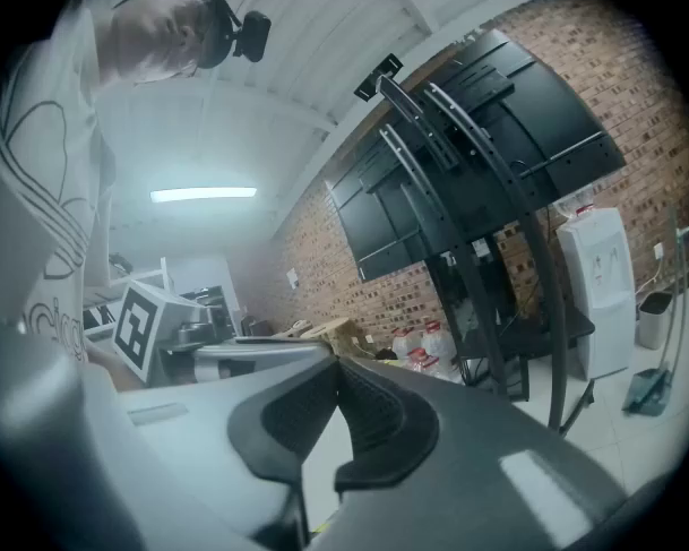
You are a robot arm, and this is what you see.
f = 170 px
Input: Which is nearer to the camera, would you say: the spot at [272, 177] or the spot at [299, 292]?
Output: The spot at [272, 177]
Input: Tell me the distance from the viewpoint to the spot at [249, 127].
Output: Approx. 1.26 m
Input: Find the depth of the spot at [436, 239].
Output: Approx. 0.57 m
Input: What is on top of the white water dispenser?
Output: A clear water bottle
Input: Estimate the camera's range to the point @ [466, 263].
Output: Approx. 0.43 m
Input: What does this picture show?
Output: A fisheye view past dark gripper fingers shows a room with a brick wall, the back of a large screen on a stand, a white water dispenser, and a person in a printed white shirt at the left.
